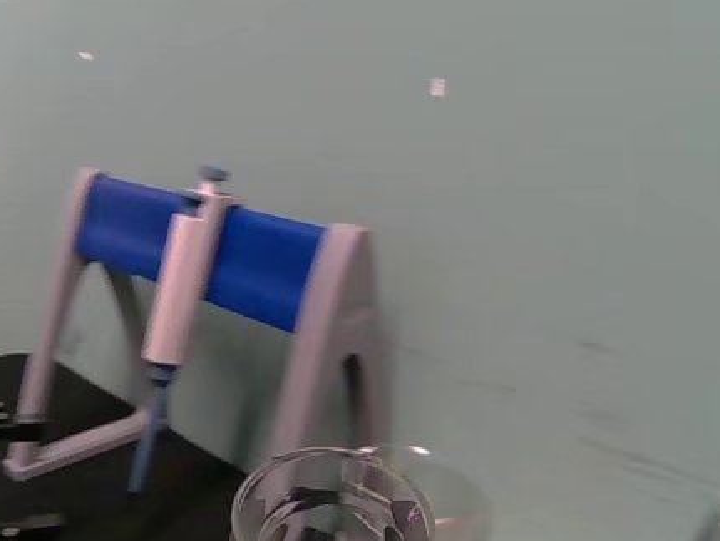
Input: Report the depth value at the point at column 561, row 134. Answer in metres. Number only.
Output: 0.406
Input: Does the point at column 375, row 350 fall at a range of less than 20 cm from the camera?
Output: No
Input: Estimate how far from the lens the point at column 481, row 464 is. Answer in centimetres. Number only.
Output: 46.3
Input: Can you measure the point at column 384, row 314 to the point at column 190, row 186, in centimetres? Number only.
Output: 23.9
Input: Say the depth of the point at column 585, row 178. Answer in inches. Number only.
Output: 15.8
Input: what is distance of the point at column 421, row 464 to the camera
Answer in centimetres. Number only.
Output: 45.9
